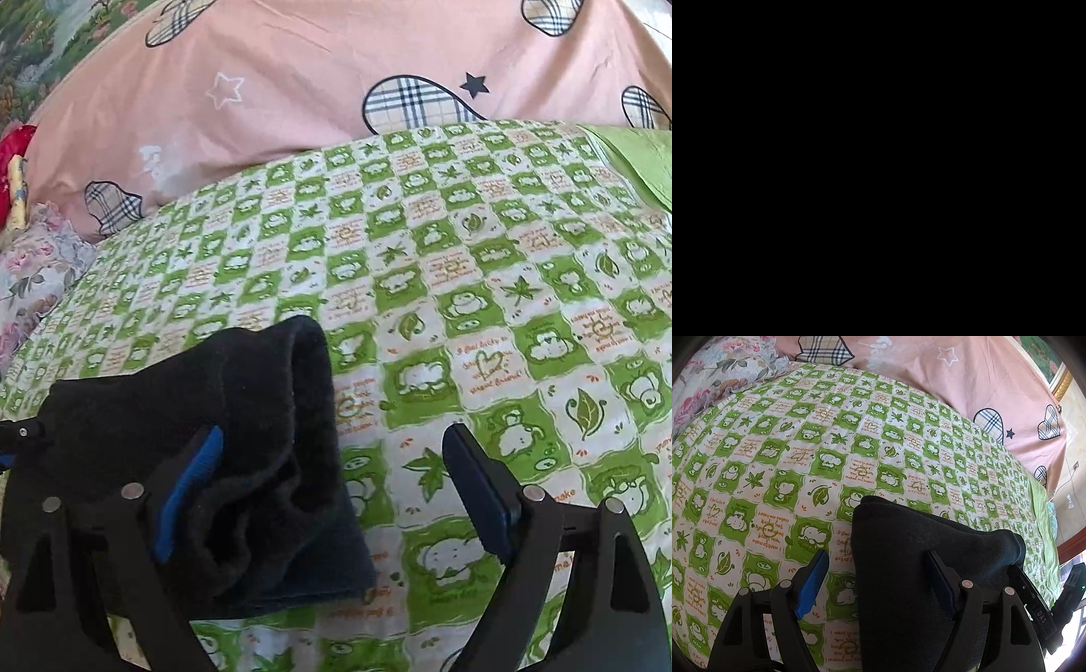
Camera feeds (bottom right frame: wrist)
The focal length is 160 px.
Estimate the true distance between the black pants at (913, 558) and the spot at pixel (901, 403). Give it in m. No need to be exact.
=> 0.31 metres.
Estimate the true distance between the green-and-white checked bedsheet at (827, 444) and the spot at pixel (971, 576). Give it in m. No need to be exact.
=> 0.22 metres.
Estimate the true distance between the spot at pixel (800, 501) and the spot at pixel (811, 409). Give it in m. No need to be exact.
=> 0.16 metres.
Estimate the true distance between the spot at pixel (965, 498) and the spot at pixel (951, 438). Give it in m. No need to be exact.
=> 0.15 metres.
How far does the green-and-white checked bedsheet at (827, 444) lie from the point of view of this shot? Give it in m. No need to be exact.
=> 0.19 metres.
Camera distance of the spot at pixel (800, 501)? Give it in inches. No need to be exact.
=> 6 inches.
